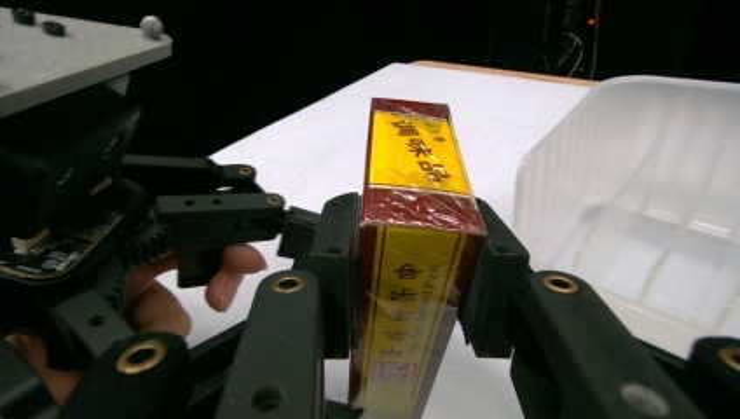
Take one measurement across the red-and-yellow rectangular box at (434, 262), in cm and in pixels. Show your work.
Physical size ≈ 2.4 cm
Endpoints: (361, 257), (474, 265)
Size in pixels = √((474 − 361)² + (265 − 257)²) = 113 px
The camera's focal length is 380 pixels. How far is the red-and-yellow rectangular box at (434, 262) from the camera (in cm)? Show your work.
Distance from the camera = focal length × physical size ÷ size in pixels = 380 × 2.4 ÷ 113 = 8.1 cm
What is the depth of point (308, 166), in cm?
40.4
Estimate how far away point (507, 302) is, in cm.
7.7
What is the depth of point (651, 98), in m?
0.228
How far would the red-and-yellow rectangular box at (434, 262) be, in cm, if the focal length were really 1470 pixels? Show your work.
Distance from the camera = focal length × physical size ÷ size in pixels = 1470 × 2.4 ÷ 113 = 31.2 cm
